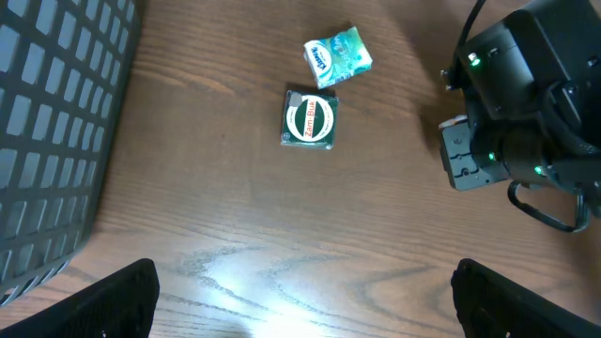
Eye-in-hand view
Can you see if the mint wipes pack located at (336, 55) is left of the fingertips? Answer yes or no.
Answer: no
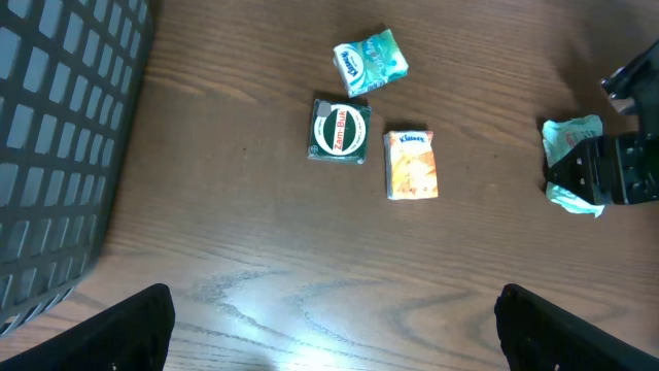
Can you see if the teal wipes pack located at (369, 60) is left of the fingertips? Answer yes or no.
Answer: no
